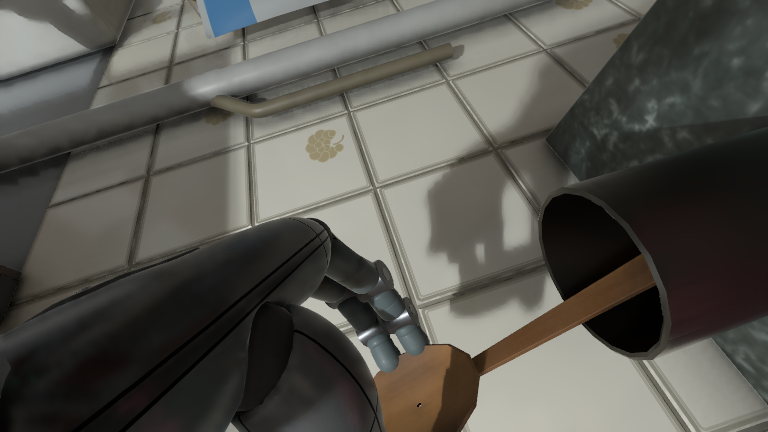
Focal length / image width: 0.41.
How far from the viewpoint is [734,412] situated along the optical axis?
228 millimetres

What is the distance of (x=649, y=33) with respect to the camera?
22.2cm

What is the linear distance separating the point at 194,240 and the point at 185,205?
0.06 metres

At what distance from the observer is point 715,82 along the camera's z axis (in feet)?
0.63

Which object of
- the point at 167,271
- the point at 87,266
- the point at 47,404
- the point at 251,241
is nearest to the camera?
the point at 47,404

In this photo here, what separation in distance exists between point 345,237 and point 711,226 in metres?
0.29

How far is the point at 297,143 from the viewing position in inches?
18.01

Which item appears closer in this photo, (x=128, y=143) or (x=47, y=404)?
(x=47, y=404)

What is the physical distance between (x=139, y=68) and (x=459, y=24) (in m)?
0.63

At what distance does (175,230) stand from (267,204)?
0.12 m

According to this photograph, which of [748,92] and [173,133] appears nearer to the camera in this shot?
[748,92]

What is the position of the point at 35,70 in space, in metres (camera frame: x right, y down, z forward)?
(-0.806, -0.337, 0.756)

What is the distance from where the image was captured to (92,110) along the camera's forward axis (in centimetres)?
49.2

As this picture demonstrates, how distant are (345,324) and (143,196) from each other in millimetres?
353

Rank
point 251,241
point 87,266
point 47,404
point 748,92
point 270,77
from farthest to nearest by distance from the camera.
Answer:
point 270,77 → point 87,266 → point 748,92 → point 251,241 → point 47,404

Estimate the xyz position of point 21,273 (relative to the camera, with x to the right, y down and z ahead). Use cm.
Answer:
(-44.9, 7.1, 40.5)

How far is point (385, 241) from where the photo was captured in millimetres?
348

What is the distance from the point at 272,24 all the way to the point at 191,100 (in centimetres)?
28.5

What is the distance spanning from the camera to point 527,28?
51.9 cm

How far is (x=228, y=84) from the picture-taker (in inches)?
19.52

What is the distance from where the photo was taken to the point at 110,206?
44.8 cm

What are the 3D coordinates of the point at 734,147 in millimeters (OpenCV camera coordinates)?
(146, -28, 136)

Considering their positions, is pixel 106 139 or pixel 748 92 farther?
pixel 106 139
